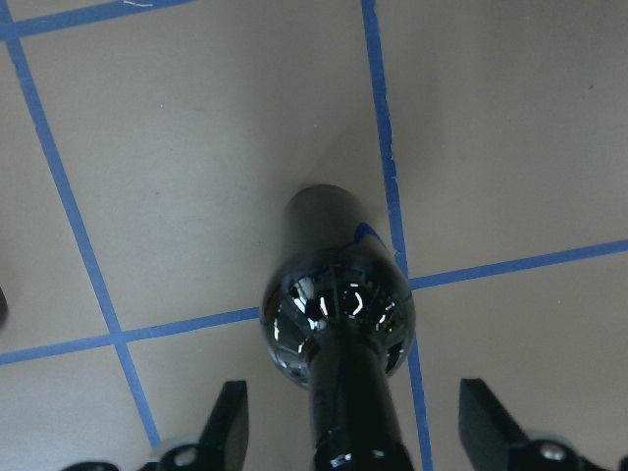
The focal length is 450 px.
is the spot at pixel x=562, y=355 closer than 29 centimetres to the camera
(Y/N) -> N.
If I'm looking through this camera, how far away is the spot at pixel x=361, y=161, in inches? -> 13.3 inches.
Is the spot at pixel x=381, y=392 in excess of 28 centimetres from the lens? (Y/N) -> N.
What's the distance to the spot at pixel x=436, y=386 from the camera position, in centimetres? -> 40.2 centimetres.
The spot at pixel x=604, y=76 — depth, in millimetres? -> 324 millimetres.
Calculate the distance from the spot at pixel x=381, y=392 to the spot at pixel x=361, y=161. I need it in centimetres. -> 21.9 centimetres.
